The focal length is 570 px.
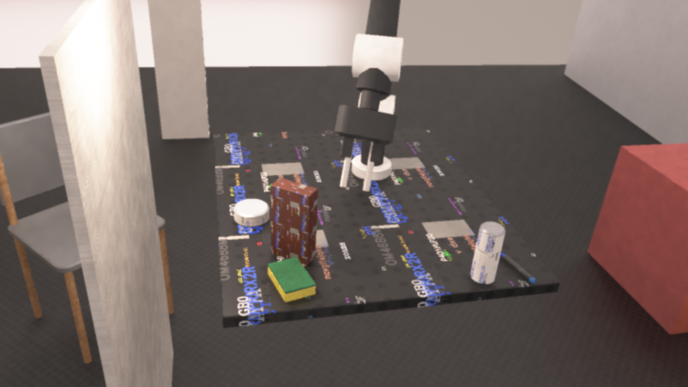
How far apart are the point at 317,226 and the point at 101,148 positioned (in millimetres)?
532

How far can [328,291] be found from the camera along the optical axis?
1193 millimetres

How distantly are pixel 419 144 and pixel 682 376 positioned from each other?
1.523 m

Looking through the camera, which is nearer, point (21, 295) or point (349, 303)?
point (349, 303)

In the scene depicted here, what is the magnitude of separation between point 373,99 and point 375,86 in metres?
0.029

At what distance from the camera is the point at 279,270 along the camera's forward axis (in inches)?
47.26

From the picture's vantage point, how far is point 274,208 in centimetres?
123.7

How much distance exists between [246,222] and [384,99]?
0.504 meters

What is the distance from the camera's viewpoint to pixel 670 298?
8.242 feet

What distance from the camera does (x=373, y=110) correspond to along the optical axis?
1167mm

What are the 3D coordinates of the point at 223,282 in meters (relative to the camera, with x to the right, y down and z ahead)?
(-0.253, 0.187, 1.200)

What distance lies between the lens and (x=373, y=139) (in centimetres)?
118.1

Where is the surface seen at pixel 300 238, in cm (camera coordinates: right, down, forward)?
(-9.4, 9.9, 124.0)

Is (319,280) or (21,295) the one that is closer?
(319,280)

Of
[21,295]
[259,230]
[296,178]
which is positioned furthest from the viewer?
[21,295]

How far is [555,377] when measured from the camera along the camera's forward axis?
2.273 m

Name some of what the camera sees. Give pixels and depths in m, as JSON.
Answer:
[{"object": "sponge", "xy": [291, 279], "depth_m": 1.177}, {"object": "marker", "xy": [518, 269], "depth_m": 1.282}, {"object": "can", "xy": [487, 252], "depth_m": 1.197}]

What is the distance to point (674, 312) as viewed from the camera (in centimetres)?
249.3
